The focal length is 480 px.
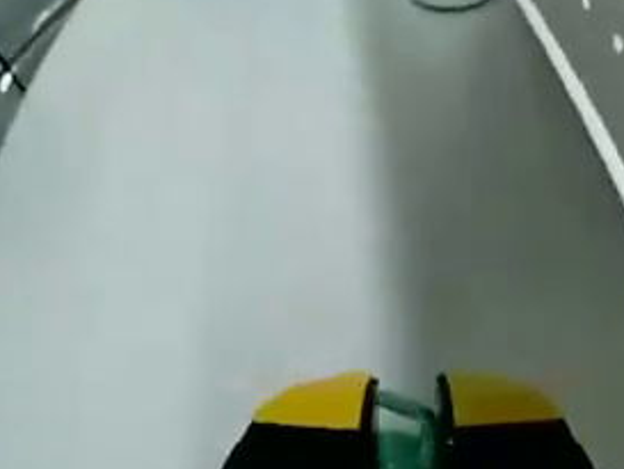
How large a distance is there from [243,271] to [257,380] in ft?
0.144

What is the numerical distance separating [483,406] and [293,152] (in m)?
0.145

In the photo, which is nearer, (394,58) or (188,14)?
(394,58)

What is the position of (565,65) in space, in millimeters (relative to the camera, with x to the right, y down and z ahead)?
(111, -73, 183)

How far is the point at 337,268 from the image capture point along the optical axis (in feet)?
0.570

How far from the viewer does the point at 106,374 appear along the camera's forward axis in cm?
18.0

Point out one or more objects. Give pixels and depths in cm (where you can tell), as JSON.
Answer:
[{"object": "green hook", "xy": [401, 463]}, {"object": "table", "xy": [238, 177], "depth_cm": 21.1}]

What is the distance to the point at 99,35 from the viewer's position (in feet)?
1.110

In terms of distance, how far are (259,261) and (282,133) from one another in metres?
0.064

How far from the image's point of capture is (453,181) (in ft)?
0.579

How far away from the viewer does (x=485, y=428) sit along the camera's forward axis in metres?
0.081

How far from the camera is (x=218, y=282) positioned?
0.610 feet

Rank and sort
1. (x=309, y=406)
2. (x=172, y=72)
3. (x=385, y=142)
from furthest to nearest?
1. (x=172, y=72)
2. (x=385, y=142)
3. (x=309, y=406)

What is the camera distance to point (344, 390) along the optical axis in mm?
101

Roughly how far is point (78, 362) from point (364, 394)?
0.143m

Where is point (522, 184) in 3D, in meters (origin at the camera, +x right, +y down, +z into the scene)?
(0.077, -0.017, 0.166)

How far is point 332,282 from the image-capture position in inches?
6.76

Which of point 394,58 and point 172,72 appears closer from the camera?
point 394,58
